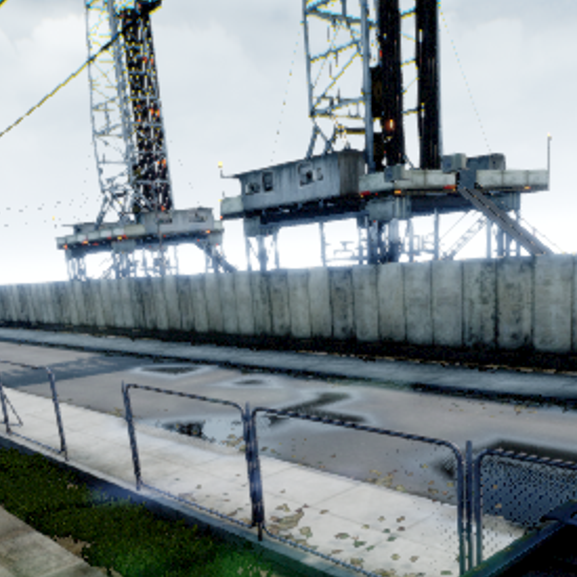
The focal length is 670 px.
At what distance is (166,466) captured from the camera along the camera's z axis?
1401 cm

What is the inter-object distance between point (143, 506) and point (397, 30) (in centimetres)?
2868

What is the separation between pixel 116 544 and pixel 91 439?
716 centimetres

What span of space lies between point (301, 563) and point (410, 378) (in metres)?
12.7

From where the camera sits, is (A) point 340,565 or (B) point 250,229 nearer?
(A) point 340,565

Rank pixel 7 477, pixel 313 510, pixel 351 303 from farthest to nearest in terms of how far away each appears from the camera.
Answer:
pixel 351 303, pixel 7 477, pixel 313 510

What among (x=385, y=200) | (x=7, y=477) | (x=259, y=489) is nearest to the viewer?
(x=259, y=489)

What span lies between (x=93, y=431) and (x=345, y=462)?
7.55m

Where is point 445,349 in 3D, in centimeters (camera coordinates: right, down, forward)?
(538, 224, 2329)

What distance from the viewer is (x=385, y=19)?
3520 centimetres

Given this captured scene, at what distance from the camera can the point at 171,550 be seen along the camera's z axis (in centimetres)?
965

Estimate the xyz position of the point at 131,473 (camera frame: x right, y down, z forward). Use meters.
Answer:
(-3.38, 3.96, 13.76)

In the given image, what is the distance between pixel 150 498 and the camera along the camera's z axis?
12121mm

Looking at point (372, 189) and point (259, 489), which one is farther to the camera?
point (372, 189)

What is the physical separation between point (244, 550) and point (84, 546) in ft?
9.09

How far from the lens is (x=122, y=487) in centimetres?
1290

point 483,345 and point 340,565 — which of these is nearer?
point 340,565

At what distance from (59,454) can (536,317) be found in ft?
47.0

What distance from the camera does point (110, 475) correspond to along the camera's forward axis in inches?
541

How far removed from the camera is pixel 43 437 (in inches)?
689

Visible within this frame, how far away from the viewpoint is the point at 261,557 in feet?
30.7

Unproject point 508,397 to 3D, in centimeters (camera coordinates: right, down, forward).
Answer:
(599, 307, 1823)

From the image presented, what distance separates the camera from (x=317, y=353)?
27.7 m
